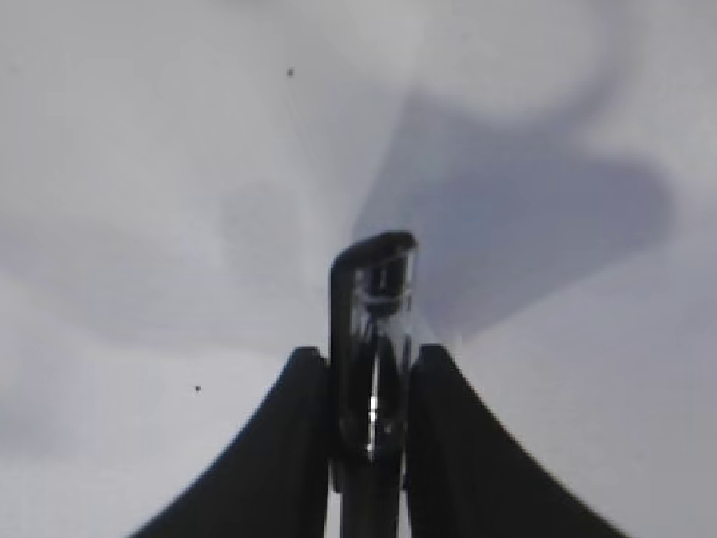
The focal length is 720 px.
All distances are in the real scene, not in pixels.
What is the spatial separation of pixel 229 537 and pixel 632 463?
0.098m

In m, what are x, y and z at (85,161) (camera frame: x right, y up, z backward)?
(-0.050, 0.020, -0.131)

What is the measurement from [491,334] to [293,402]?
5.0 centimetres

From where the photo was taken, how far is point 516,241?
0.125 metres

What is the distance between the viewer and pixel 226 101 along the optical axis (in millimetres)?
122

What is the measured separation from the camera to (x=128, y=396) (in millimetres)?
154

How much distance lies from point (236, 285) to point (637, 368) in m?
0.076

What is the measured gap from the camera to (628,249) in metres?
0.123

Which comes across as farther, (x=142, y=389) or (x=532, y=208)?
(x=142, y=389)

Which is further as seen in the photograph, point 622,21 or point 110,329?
point 110,329

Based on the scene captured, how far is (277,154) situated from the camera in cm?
12.5

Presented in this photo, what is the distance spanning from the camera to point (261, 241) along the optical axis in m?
0.133

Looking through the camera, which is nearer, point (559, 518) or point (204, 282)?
point (559, 518)

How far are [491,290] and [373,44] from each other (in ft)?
0.159

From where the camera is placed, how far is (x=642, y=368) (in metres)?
0.133

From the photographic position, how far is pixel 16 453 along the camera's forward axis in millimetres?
165

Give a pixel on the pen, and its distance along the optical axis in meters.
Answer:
[376, 311], 0.109 meters

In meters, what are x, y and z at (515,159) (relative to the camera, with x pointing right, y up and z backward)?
(0.026, 0.018, -0.119)
